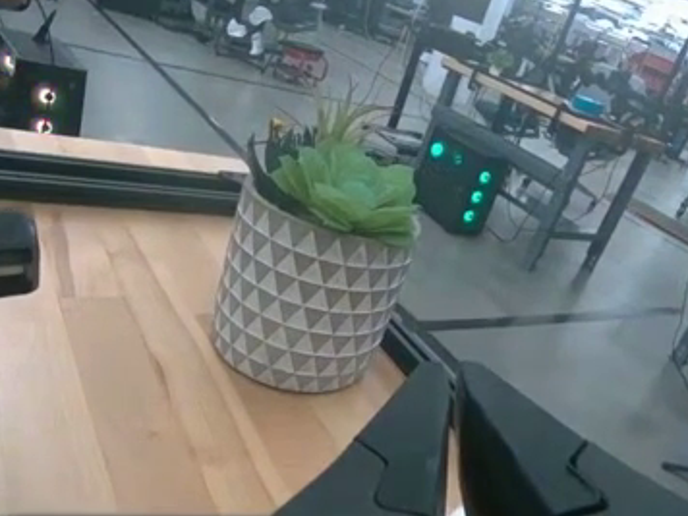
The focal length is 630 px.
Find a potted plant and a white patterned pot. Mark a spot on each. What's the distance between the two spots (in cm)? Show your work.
Potted plant: at (327, 229), depth ≈ 40.0 cm
White patterned pot: at (306, 298), depth ≈ 41.5 cm
Difference across the image ≈ 4.7 cm
Depth difference = 41.5 − 40.0 = 1.5 cm
Distance = √(difference across the image² + depth difference²) = √(4.7² + 1.5²) = 4.9 cm
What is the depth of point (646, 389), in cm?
281.7
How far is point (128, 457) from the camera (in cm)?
35.0
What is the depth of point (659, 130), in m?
3.859
